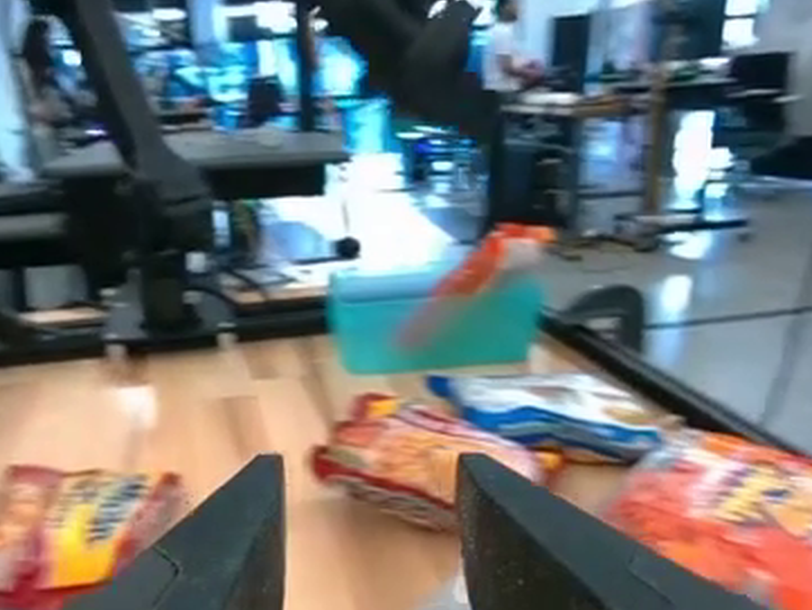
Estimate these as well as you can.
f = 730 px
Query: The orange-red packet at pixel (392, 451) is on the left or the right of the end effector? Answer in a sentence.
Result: To reach the orange-red packet at pixel (392, 451), the hand has to go right.
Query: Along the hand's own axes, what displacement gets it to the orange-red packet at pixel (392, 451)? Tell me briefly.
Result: You'd move 3.6 cm right, 13.8 cm down and 26.8 cm forward.
